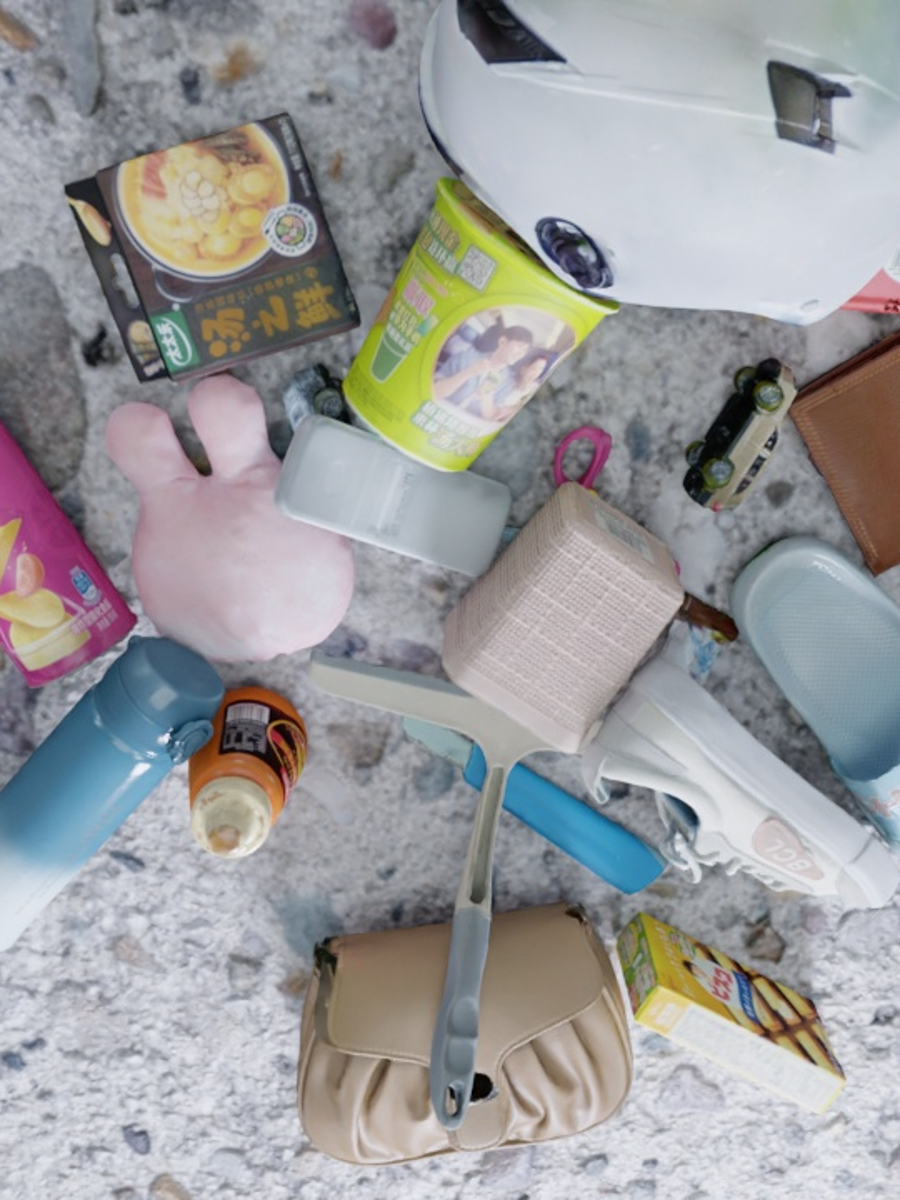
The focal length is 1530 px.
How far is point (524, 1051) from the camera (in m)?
0.873
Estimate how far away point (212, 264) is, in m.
0.770
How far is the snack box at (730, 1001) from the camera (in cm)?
94.2
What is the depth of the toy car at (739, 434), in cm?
85.4
